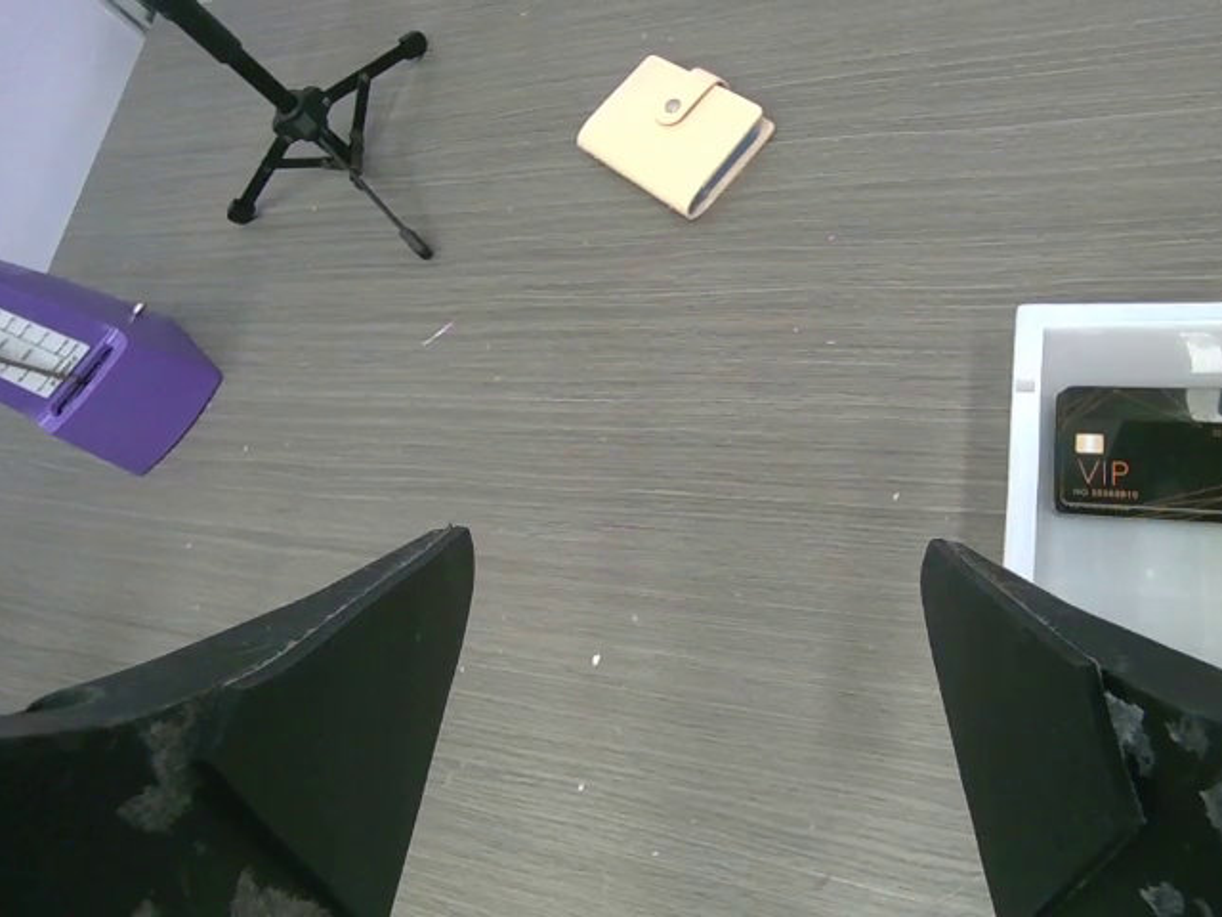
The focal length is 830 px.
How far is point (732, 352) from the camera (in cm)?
45.5
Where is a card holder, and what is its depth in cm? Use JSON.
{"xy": [674, 132], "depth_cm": 49.5}
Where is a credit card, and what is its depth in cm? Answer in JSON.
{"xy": [1169, 453], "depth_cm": 34.0}
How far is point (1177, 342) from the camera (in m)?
0.32
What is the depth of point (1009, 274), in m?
0.42
